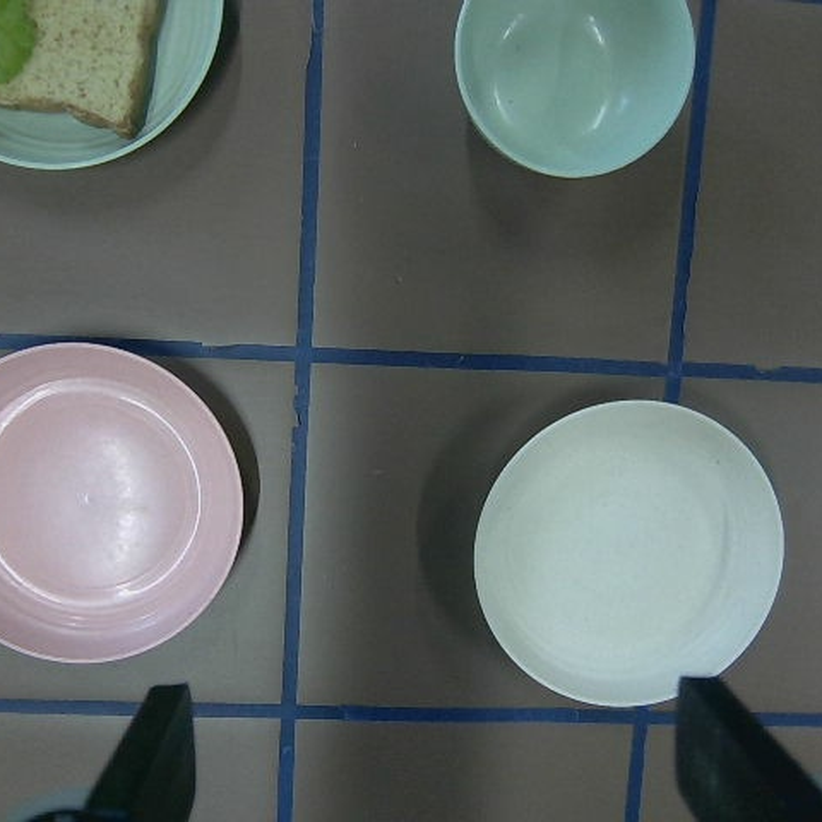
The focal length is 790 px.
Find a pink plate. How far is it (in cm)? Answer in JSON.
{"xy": [79, 500], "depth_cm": 51.2}
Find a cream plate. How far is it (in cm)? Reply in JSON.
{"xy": [629, 550], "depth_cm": 52.8}
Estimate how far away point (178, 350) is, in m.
0.507
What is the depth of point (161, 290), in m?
0.502
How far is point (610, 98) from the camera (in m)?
0.489
